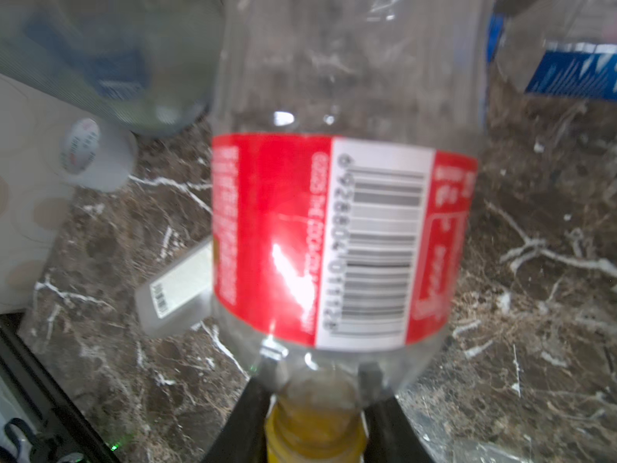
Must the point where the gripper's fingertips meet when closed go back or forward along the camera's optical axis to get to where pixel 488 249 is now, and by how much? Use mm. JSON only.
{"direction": "forward", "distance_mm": 115}

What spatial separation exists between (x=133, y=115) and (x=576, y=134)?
1.453ft

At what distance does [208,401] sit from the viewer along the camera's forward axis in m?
0.287

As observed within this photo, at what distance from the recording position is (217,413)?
281 mm

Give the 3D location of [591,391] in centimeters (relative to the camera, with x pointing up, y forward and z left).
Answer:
(-10.5, 17.5, -20.0)

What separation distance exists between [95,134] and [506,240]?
51.8 cm

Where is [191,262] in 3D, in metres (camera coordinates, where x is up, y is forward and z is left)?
(-0.027, 0.247, 0.109)

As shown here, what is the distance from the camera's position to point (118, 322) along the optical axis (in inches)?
13.90

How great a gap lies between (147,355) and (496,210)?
0.406 metres

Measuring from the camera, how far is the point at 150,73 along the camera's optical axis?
283mm

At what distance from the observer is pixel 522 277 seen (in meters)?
0.198

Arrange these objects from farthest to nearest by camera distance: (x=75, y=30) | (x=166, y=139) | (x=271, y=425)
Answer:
(x=166, y=139), (x=75, y=30), (x=271, y=425)

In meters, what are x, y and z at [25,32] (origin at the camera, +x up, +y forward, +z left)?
(0.150, 0.215, 0.226)

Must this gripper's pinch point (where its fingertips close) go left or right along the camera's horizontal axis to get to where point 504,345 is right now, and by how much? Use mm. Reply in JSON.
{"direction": "right", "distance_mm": 151}

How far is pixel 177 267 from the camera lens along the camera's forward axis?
0.252 meters

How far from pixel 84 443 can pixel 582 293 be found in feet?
1.790

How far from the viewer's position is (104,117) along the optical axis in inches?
12.68

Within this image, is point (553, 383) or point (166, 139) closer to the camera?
point (553, 383)

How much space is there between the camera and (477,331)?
204 millimetres

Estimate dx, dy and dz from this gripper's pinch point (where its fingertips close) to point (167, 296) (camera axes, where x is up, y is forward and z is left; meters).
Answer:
(-0.008, 0.156, 0.135)

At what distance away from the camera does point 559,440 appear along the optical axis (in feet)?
0.584

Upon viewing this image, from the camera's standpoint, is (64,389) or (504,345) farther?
(64,389)

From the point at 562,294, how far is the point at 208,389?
0.338 m

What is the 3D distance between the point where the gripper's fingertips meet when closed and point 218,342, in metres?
0.231

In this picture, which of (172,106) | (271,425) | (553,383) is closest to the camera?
(271,425)

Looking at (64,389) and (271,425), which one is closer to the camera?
(271,425)

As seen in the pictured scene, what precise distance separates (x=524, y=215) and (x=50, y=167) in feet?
2.155
